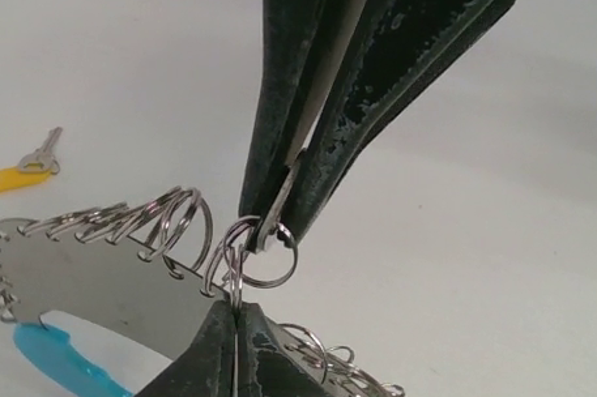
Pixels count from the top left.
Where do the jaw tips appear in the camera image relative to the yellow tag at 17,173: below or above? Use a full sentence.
In the camera image, the jaw tips are below the yellow tag at 17,173.
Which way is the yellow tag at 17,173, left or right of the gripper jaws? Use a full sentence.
The yellow tag at 17,173 lies to the gripper's left.
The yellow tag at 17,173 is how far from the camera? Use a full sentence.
The distance from the camera to the yellow tag at 17,173 comes out to 15.2 inches.
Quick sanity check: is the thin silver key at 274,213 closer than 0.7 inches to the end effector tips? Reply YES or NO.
NO
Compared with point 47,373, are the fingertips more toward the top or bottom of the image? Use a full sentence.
The fingertips are nearer the top of the image than point 47,373.
